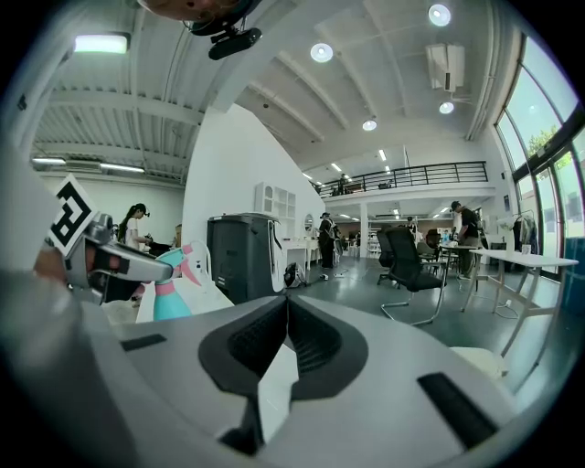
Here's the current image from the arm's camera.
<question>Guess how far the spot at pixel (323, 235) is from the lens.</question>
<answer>It's roughly 3577 mm from the lens.</answer>
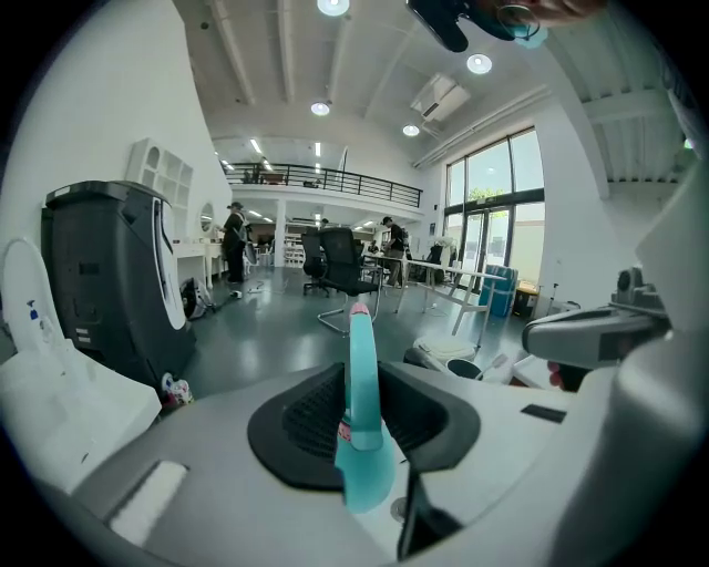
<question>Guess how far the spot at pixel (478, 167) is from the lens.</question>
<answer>It's roughly 3732 mm from the lens.</answer>
